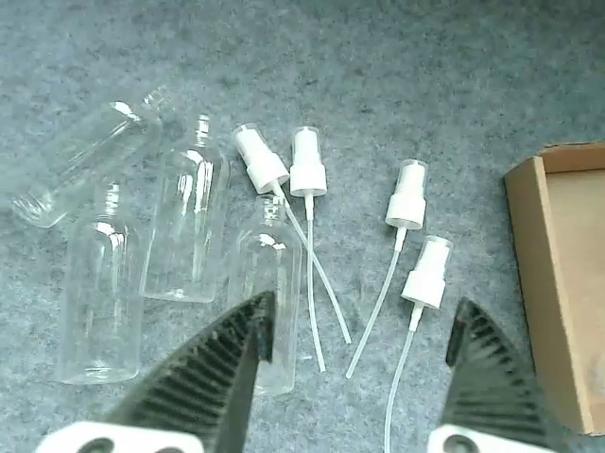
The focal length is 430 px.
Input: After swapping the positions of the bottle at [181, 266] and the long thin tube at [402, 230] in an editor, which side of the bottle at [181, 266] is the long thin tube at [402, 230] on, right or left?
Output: Left.
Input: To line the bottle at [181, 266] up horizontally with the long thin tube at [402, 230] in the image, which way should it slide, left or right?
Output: Right.
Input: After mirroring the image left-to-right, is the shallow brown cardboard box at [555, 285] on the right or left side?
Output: Left.
